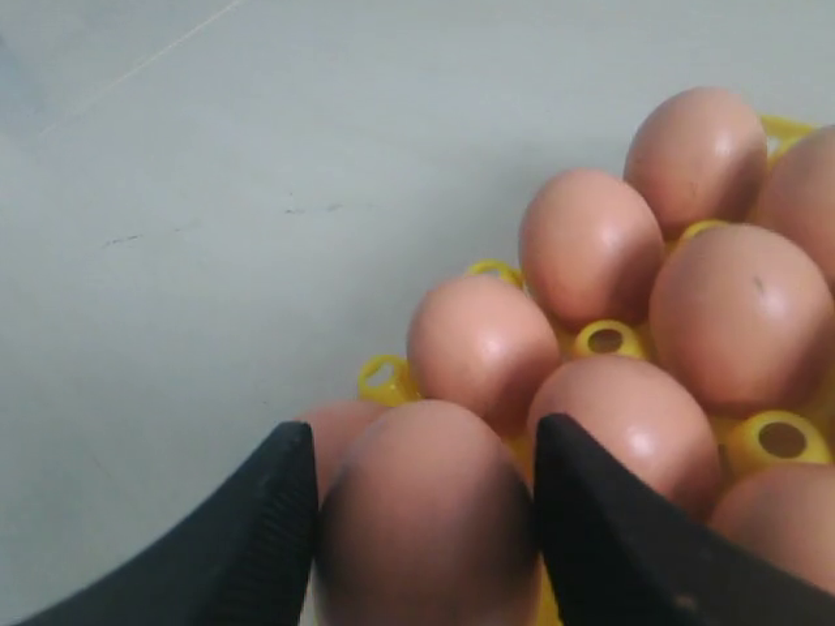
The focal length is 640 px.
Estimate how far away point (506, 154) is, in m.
0.339
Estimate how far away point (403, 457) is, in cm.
11.0
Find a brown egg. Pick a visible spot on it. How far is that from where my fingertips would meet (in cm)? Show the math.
Where the fingertips would meet: pixel (423, 466), depth ≈ 12.0 cm
Brown egg: pixel (429, 515), depth ≈ 10.4 cm
Forward = object depth − fingertip depth = 10.4 − 12.0 = -1.6 cm
Right of the fingertips ≈ 0.1 cm
Down from the fingertips ≈ 0.3 cm
Straight-line distance = √(forward² + right² + down²) = √((-1.6)² + 0.1² + 0.3²) = 1.6 cm
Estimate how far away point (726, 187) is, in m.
0.197
